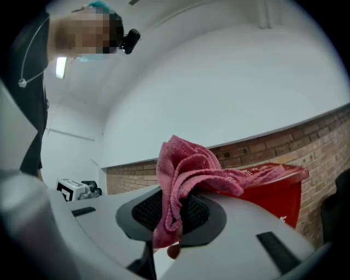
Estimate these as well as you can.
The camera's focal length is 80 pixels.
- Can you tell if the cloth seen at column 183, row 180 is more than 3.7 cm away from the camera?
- yes
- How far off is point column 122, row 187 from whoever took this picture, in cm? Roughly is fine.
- approx. 107 cm
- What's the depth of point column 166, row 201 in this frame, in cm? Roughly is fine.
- approx. 8 cm
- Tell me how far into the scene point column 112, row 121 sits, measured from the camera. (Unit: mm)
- approx. 1494 mm
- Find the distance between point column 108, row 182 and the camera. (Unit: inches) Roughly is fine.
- approx. 58 in
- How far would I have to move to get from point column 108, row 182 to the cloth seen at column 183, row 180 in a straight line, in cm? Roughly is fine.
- approx. 220 cm
